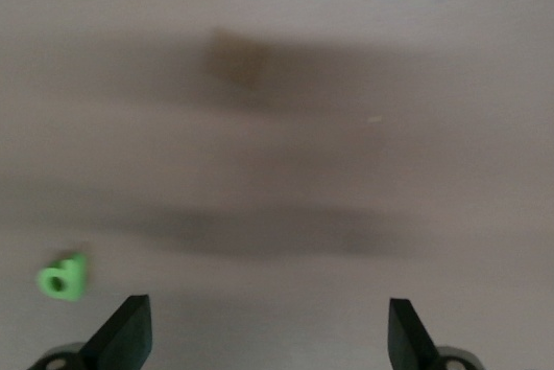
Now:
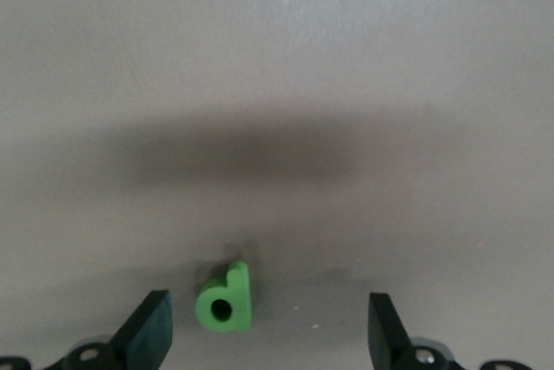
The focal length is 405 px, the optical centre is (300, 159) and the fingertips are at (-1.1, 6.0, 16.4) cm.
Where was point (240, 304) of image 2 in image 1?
[74, 282]
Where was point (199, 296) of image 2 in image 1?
[42, 271]
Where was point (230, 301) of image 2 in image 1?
[65, 279]
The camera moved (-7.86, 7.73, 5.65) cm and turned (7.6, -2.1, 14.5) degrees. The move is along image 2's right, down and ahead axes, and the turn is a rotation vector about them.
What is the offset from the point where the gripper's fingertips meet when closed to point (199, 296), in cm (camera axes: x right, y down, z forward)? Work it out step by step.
Match in image 1: (42, 271)
Lens distortion: small
Corrected for the turn = (42, 271) rotated by (-7.6, 2.1, -14.5) degrees = (92, 391)
Disparity in x = 92 − 199 = -107 px
Pixels from centre = 92 − 300 = -208 px
Depth = (focal length × move right − pixels from centre × move ahead) ÷ disparity = (405 × (-7.86) − (-208) × 5.65) ÷ (-107) = (-3183.3 − (-1175.2)) ÷ (-107) = -2008.1 ÷ (-107) = 18.8 cm
Right of the camera = (x − centre x) × depth ÷ focal length = (199 − 300) × 18.8 ÷ 405 = -4.7 cm
Down from the camera = (y − centre y) × depth ÷ focal length = (296 − 159) × 18.8 ÷ 405 = 6.4 cm
From the fingertips = (right, down, depth) − fingertips = (-4.7, 6.4, 18.8) − (-1.1, 6.0, 16.4) = (-3.6, 0.4, 2.4) cm
Would the fingertips close on that exact spot? no
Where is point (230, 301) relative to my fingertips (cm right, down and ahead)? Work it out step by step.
Match in image 1: (65, 279)
Lens distortion: small
Corrected for the turn = (65, 279) rotated by (-7.6, 2.1, -14.5) degrees = (117, 393)
Disparity in x = 117 − 230 = -113 px
Pixels from centre = 117 − 300 = -183 px
Depth = (focal length × move right − pixels from centre × move ahead) ÷ disparity = (405 × (-7.86) − (-183) × 5.65) ÷ (-113) = (-3183.3 − (-1033.95)) ÷ (-113) = -2149.35 ÷ (-113) = 19.0 cm
Right of the camera = (x − centre x) × depth ÷ focal length = (230 − 300) × 19.0 ÷ 405 = -3.3 cm
Down from the camera = (y − centre y) × depth ÷ focal length = (301 − 159) × 19.0 ÷ 405 = 6.7 cm
From the fingertips = (right, down, depth) − fingertips = (-3.3, 6.7, 19.0) − (-1.1, 6.0, 16.4) = (-2.2, 0.7, 2.6) cm
Would the fingertips close on that exact spot? no
